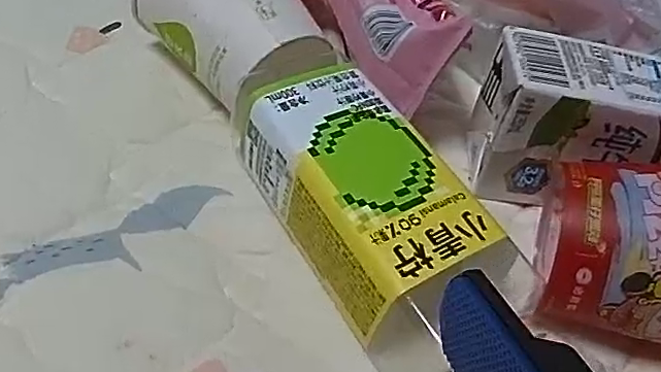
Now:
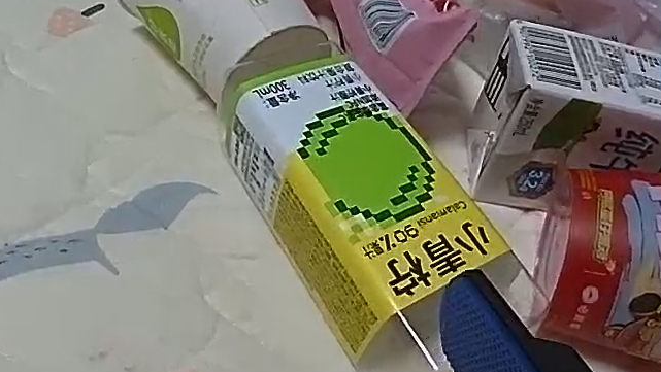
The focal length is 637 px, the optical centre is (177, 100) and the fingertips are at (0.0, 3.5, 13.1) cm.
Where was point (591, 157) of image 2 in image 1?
[583, 152]
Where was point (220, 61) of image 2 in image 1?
[233, 71]
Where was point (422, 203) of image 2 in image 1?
[424, 195]
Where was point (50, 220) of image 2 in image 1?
[75, 222]
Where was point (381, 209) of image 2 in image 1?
[386, 200]
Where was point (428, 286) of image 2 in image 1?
[431, 269]
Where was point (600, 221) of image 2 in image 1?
[590, 207]
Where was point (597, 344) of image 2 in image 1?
[593, 326]
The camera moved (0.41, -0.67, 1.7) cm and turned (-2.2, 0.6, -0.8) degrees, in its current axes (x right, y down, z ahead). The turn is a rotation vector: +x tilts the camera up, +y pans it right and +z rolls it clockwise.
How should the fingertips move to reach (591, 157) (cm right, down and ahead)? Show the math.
Same point in image 1: (583, 152)
Lens distortion: significant, but it mostly cancels in the depth
Corrected for the turn = (583, 152) rotated by (2.2, -0.6, 0.8) degrees = (572, 133)
Disparity in y = 133 - 157 = -24 px
Pixels from centre = 133 - 100 = 33 px
Depth = (focal length · move down - pixels from centre · move ahead) / disparity = (637 · (-0.67) - 33 · 1.7) / (-24) = (-426.79 - 56.1) / (-24) = -482.89 / (-24) = 20.1 cm
Right of the camera ≈ 15.5 cm
Down from the camera ≈ 2.1 cm
Offset = (right, down, depth) - fingertips = (15.5, 2.1, 20.1) - (0.0, 3.5, 13.1) = (15.5, -1.4, 7.0) cm
Between the fingers? no
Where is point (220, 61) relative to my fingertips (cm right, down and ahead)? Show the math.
Same point in image 1: (233, 71)
Lens distortion: small
Corrected for the turn = (233, 71) rotated by (2.2, -0.6, 0.8) degrees = (227, 47)
Disparity in y = 47 - 61 = -14 px
Pixels from centre = 47 - 100 = -53 px
Depth = (focal length · move down - pixels from centre · move ahead) / disparity = (637 · (-0.67) - (-53) · 1.7) / (-14) = (-426.79 - (-90.1)) / (-14) = -336.69 / (-14) = 24.0 cm
Right of the camera = (x - centre x) · depth / focal length = (220 - 177) · 24.0 / 637 = 1.6 cm
Down from the camera = (y - centre y) · depth / focal length = (61 - 100) · 24.0 / 637 = -1.5 cm
Offset = (right, down, depth) - fingertips = (1.6, -1.5, 24.0) - (0.0, 3.5, 13.1) = (1.6, -5.0, 10.9) cm
Between the fingers? no
